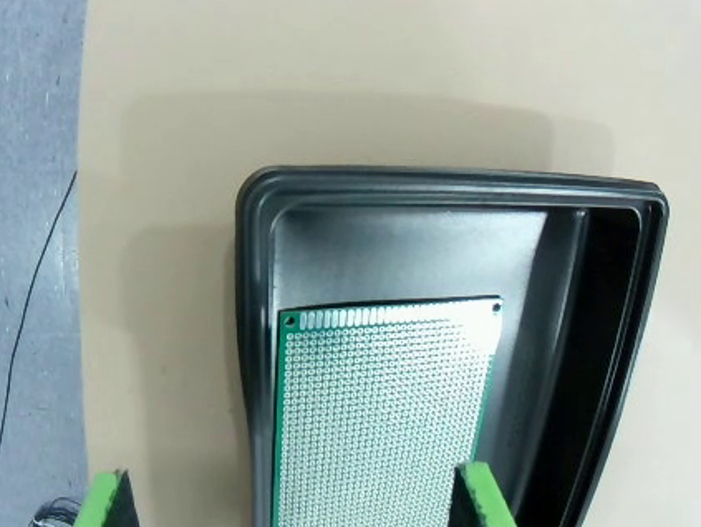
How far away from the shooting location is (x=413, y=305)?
191 mm

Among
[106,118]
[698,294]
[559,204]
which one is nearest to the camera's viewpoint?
[106,118]

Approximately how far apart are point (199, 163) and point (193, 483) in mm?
103

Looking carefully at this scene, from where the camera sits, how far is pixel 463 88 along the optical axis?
17.8 centimetres

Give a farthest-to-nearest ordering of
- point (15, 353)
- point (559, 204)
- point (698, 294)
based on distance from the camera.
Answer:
point (15, 353) > point (698, 294) > point (559, 204)

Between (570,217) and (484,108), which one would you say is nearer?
(484,108)

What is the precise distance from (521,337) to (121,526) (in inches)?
5.97

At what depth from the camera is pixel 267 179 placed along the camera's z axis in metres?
0.13

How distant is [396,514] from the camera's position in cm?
21.9

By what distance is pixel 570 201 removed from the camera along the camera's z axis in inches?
6.45

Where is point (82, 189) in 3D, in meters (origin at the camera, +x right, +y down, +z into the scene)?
(-0.070, -0.020, 0.145)

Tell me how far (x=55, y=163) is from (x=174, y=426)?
2.905ft

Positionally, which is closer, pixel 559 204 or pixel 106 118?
pixel 106 118

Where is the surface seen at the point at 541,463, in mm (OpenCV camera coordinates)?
(79, 80, 227)

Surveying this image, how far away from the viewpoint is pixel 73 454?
1.07 m

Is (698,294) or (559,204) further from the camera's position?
(698,294)

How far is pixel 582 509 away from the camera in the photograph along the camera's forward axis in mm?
212

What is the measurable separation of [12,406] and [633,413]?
43.13 inches

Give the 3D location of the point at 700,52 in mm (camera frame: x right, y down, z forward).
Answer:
(150, -91, 214)

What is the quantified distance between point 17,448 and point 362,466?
3.590 feet

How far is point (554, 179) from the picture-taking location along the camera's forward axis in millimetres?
158

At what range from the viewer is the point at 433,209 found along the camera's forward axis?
0.18 metres

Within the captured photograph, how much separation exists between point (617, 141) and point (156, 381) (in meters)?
0.18
